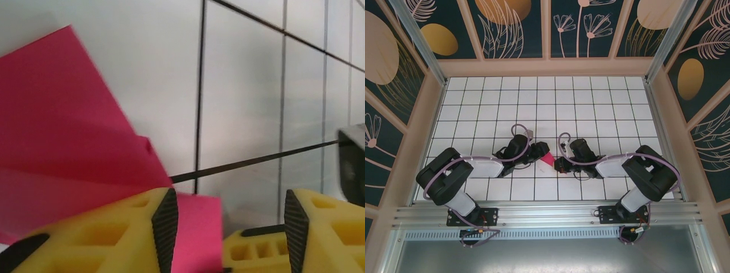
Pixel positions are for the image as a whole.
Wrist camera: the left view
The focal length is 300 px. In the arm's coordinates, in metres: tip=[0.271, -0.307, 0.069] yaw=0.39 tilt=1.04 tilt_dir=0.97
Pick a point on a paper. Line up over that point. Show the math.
Paper: at (62, 129)
Going straight down, the gripper lands at: (127, 177)
Gap right in the picture ~ -0.025 m
Gap up in the picture ~ 0.022 m
Picture right, in the arm's axes = (cos(yaw), sin(yaw)) = (cos(0.39), sin(0.39)) = (0.925, 0.380)
Picture up, in the arm's axes = (-sin(yaw), cos(yaw)) = (-0.380, 0.925)
Move = gap right * picture right + gap up * picture up = -0.025 * (0.925, 0.380) + 0.022 * (-0.380, 0.925) = (-0.031, 0.011) m
New position = tip + move = (0.271, -0.307) + (-0.031, 0.011) = (0.240, -0.296) m
Distance to move = sqrt((-0.031)**2 + 0.011**2) = 0.033 m
Lined up already (within 0.02 m)? 0.033 >= 0.02, so no
